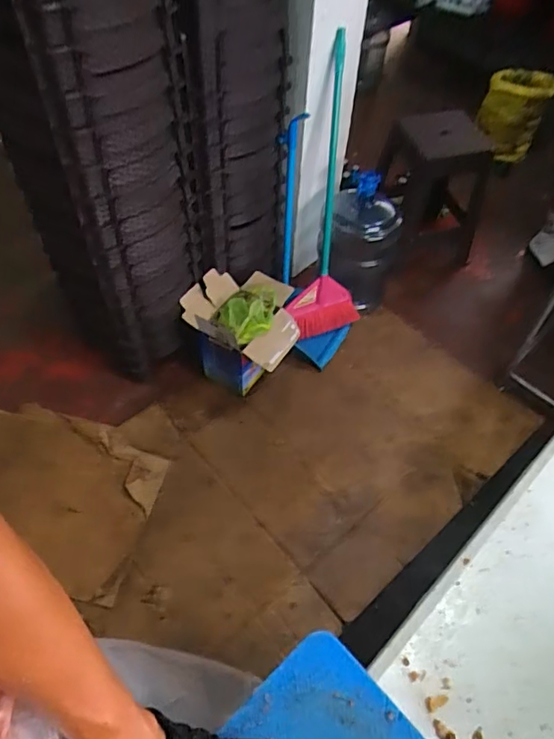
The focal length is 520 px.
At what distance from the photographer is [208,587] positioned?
1295 mm

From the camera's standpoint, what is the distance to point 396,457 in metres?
1.504

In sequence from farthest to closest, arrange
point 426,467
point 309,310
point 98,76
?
point 309,310, point 426,467, point 98,76

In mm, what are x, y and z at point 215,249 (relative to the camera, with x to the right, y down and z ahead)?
(-187, -364, 1587)

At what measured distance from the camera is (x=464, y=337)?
1846 millimetres

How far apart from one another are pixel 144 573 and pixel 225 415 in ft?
1.611

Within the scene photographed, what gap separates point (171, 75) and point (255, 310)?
2.070 feet

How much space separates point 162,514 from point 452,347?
1.127 m

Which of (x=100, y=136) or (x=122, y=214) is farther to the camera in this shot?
(x=122, y=214)

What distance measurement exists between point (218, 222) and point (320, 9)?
58.0 cm

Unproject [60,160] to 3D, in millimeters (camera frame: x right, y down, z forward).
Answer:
(-437, -420, 1053)

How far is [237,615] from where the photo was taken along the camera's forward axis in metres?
1.259

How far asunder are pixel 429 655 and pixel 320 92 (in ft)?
4.525

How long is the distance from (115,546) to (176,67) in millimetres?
1144

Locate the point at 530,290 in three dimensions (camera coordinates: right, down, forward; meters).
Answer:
(0.929, -0.289, 1.915)

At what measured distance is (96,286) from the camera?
136.5cm

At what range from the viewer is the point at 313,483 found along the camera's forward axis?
144.1cm

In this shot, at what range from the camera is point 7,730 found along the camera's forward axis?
1.301 ft

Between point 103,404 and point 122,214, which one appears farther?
point 103,404

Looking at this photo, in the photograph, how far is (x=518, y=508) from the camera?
2.304 feet

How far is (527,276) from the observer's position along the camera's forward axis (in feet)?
6.380

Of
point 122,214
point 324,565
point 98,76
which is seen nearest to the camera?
point 98,76

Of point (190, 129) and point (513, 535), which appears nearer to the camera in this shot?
point (513, 535)
